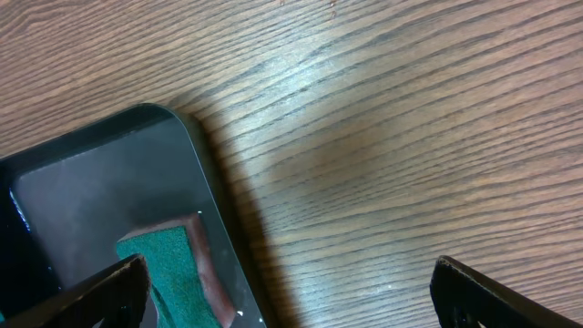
- Which side should I shove the green sponge at column 185, row 311 from, left or right, so it slides out of the frame across the closer side edge?
Options: left | right
- right
- If one arm comes in from the left edge of the photo and another from the right, which arm is farther from the black tray at column 122, row 176, right or left?
Options: right | left
- right
- Measured horizontally, which side edge of the photo is a shorter distance from the black tray at column 122, row 176: right or left?
Options: left | right
- left
